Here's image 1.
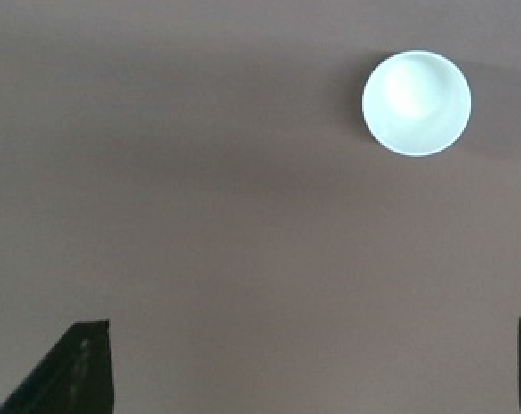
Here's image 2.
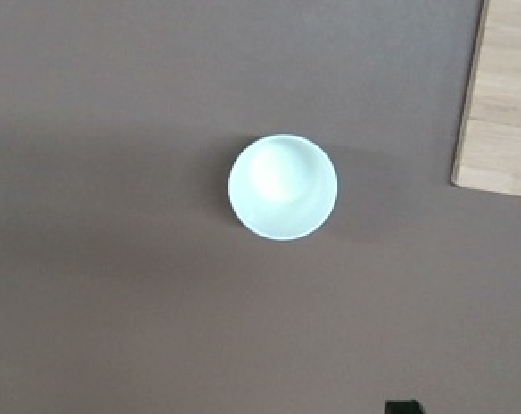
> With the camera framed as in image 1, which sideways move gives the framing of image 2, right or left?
right
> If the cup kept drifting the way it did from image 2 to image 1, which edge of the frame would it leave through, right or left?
right
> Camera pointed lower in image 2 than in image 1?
no
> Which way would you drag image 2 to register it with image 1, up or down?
up
